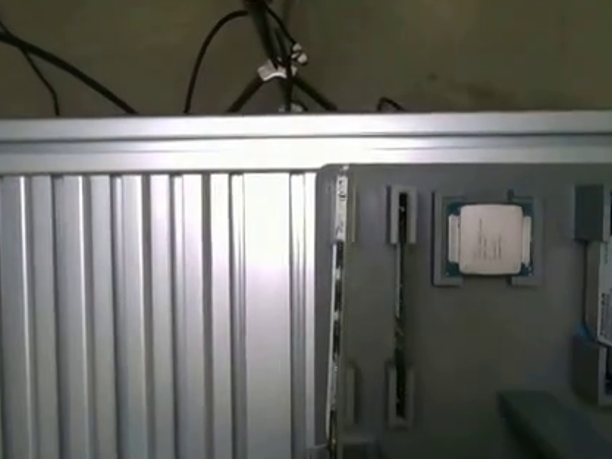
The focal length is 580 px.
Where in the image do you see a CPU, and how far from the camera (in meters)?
[489, 239], 0.346 meters

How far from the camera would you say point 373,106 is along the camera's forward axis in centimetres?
121.3

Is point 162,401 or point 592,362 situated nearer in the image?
point 592,362

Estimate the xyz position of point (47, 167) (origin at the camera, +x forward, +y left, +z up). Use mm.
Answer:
(378, 171, 41)

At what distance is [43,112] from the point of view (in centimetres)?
124.4

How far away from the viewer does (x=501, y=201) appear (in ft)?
1.17

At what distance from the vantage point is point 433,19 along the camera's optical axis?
1220 mm

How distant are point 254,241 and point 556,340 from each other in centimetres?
20.0

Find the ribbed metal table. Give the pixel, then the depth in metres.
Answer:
(116,329), 0.385 metres

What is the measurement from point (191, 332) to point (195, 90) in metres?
0.93

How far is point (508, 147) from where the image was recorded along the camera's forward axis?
371mm

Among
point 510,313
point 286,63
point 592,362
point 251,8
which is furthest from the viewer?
point 286,63

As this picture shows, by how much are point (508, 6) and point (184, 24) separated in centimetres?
68.0

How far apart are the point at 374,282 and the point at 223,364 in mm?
113

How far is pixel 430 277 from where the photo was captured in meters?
0.36

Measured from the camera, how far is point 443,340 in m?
0.36

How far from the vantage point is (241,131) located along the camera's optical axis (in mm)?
373

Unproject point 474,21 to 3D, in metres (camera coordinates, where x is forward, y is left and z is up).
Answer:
(1.218, -0.350, 0.432)

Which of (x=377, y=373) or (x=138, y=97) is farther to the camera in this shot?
(x=138, y=97)
